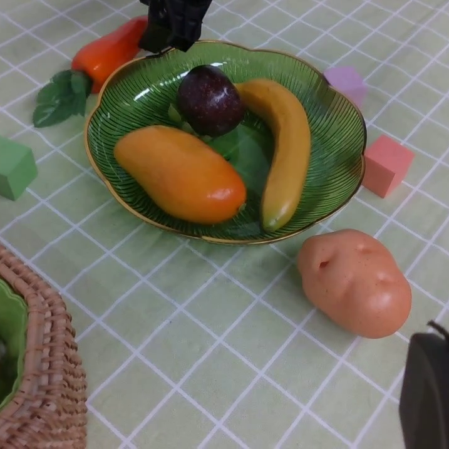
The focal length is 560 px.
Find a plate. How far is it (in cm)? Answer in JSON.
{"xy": [136, 96], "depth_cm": 54.5}
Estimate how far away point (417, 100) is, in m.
0.63
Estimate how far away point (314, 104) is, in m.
0.56
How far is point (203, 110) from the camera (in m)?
0.50
